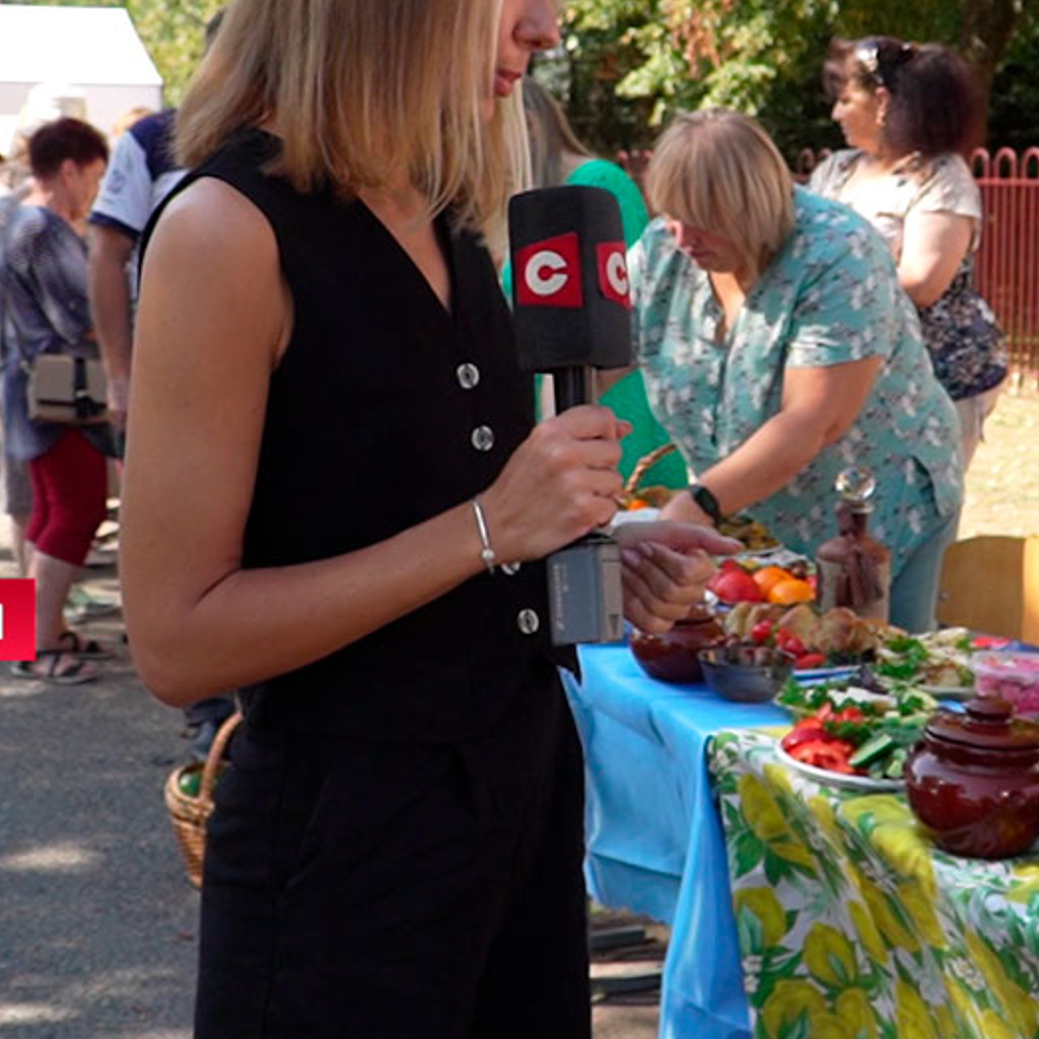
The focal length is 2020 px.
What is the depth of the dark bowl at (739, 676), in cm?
328.5
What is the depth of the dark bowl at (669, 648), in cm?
343.0
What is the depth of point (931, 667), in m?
3.342
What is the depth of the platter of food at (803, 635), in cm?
339.8
